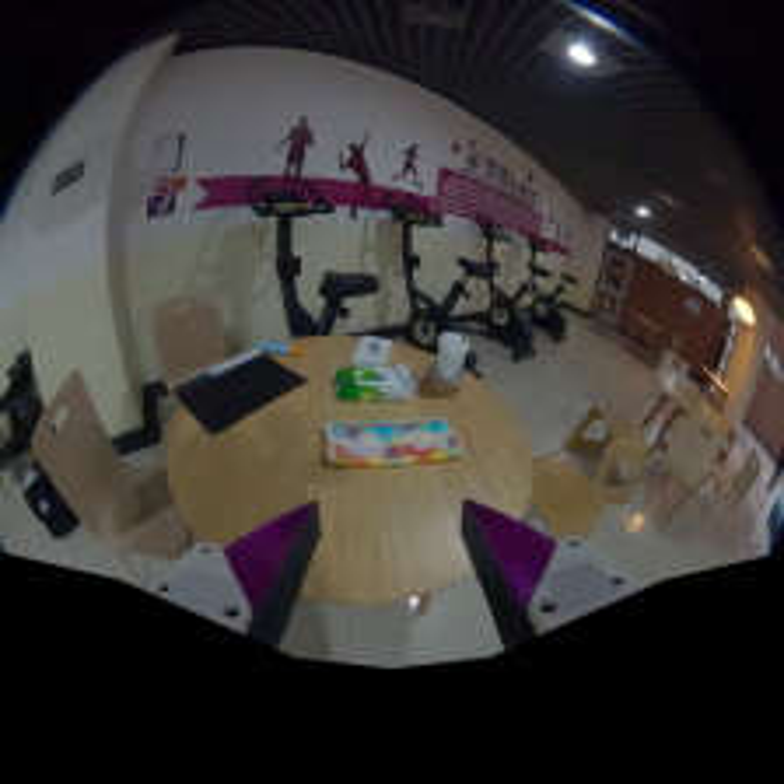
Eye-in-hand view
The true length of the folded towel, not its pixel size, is 284 mm.
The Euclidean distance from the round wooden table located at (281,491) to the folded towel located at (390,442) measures 250 mm.
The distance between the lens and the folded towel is 647 mm.
